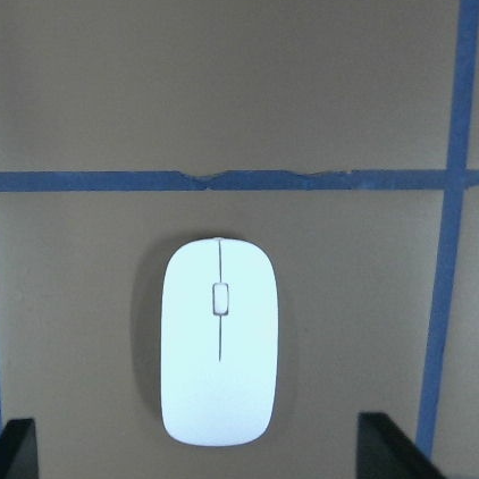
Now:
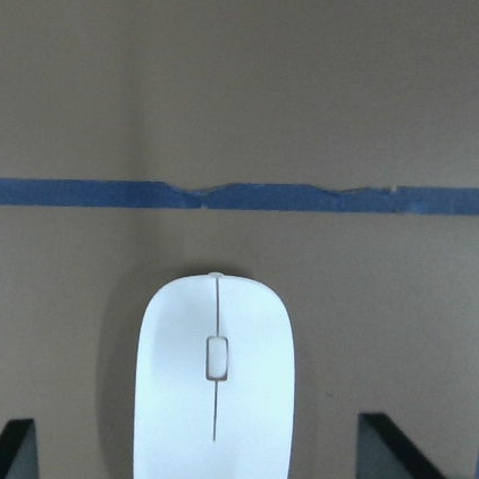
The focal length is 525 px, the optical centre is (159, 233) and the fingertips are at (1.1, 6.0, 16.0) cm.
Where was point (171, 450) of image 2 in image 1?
[189, 370]
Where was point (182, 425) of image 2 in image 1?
[196, 350]
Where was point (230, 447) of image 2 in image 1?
[232, 366]
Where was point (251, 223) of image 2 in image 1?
[243, 200]
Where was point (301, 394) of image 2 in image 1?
[284, 329]
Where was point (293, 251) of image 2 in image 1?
[275, 220]
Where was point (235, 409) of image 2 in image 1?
[234, 337]
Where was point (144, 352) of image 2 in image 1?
[167, 296]
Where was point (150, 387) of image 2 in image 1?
[171, 325]
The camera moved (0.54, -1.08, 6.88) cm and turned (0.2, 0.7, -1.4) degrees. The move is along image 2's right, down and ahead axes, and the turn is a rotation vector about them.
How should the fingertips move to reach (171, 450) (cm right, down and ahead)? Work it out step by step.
Match in image 1: (189, 370)
Lens distortion: small
Corrected for the turn = (189, 370) rotated by (-0.2, -0.7, 1.4) degrees = (179, 372)
Disparity in y = 372 - 450 = -78 px
Pixels from centre = 372 - 233 = 139 px
Depth = (focal length × move down - pixels from centre × move ahead) / disparity = (525 × (-1.08) - 139 × 6.88) / (-78) = (-567 - 956.32) / (-78) = -1523.32 / (-78) = 19.5 cm
Right of the camera = (x - centre x) × depth / focal length = (171 - 159) × 19.5 / 525 = 0.4 cm
Down from the camera = (y - centre y) × depth / focal length = (450 - 233) × 19.5 / 525 = 8.1 cm
From the fingertips = (right, down, depth) - fingertips = (0.4, 8.1, 19.5) - (1.1, 6.0, 16.0) = (-0.7, 2.1, 3.5) cm
Would closing now pinch that exact spot? no
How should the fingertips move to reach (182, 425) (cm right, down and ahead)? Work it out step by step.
Match in image 1: (196, 350)
Lens distortion: small
Corrected for the turn = (196, 350) rotated by (-0.2, -0.7, 1.4) degrees = (187, 353)
Disparity in y = 353 - 425 = -72 px
Pixels from centre = 353 - 233 = 120 px
Depth = (focal length × move down - pixels from centre × move ahead) / disparity = (525 × (-1.08) - 120 × 6.88) / (-72) = (-567 - 825.6) / (-72) = -1392.6 / (-72) = 19.3 cm
Right of the camera = (x - centre x) × depth / focal length = (182 - 159) × 19.3 / 525 = 0.8 cm
Down from the camera = (y - centre y) × depth / focal length = (425 - 233) × 19.3 / 525 = 7.1 cm
From the fingertips = (right, down, depth) - fingertips = (0.8, 7.1, 19.3) - (1.1, 6.0, 16.0) = (-0.3, 1.1, 3.3) cm
Would closing now pinch that exact spot? no
